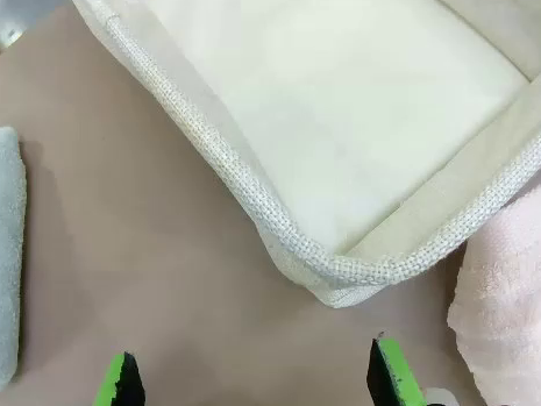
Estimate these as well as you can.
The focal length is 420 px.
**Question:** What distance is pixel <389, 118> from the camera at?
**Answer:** Approximately 24.8 cm.

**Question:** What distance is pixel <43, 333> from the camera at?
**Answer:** Approximately 24.6 cm.

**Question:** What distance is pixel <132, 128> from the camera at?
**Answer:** Approximately 26.8 cm.

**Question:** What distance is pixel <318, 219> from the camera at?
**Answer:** Approximately 23.9 cm.

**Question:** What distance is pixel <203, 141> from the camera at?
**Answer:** Approximately 12.2 cm.

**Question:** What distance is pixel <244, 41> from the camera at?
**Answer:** Approximately 26.8 cm.

